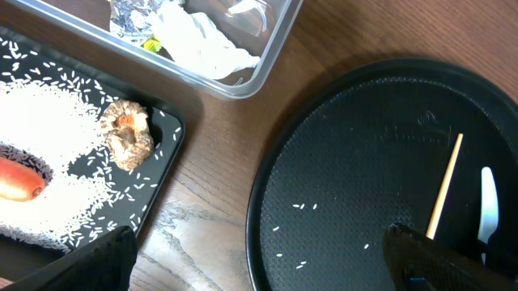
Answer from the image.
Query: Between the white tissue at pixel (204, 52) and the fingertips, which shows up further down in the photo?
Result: The fingertips.
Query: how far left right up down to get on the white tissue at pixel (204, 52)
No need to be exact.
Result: Left 53 mm, then up 42 mm.
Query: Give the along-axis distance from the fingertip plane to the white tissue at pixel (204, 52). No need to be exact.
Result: 188 mm.
